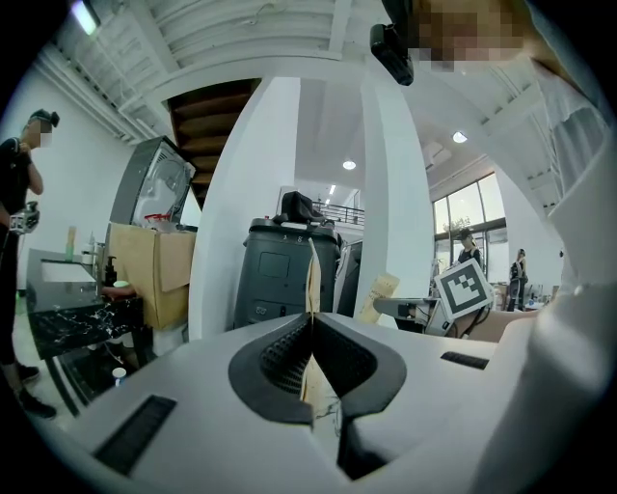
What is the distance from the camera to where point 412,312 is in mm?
194

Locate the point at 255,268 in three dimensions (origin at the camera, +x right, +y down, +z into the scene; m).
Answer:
(-0.294, 0.138, 0.756)

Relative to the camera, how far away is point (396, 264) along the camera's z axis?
462 millimetres

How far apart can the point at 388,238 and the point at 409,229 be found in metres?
0.103

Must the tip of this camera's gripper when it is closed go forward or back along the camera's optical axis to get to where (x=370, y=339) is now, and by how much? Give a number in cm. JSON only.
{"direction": "back", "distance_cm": 4.6}

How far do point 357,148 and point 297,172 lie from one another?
2763 mm

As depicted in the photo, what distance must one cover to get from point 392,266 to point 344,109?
553.9 cm

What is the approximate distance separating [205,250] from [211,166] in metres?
1.937

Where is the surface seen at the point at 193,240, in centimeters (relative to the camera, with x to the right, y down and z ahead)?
(-64.0, -1.4, 67.1)

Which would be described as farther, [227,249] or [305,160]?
[305,160]

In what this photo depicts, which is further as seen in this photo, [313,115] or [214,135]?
[313,115]

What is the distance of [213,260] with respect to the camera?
71.3 centimetres

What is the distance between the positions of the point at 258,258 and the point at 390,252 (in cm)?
63.5

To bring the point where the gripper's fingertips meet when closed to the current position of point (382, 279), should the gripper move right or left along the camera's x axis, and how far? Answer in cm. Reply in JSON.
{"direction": "right", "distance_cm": 13.7}

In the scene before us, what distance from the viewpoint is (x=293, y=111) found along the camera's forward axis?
6.575ft

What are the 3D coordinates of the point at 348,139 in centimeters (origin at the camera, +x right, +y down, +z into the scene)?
(145.8, -395.9, 475.0)

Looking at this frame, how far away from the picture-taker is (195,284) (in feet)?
2.098

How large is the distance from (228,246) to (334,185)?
6.468m

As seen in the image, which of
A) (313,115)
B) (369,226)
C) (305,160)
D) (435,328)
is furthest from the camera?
(305,160)

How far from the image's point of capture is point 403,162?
0.522 metres

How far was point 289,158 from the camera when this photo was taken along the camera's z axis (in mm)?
2588

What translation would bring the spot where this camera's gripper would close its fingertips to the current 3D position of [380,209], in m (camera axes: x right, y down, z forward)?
(0.285, -0.193, 0.455)

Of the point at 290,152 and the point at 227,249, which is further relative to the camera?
the point at 290,152

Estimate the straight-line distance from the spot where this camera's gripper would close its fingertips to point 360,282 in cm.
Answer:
63.3

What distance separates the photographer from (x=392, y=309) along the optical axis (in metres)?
0.222

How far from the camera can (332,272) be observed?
2.710ft

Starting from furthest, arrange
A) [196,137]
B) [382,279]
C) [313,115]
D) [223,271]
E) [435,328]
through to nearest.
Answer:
[313,115], [196,137], [223,271], [382,279], [435,328]
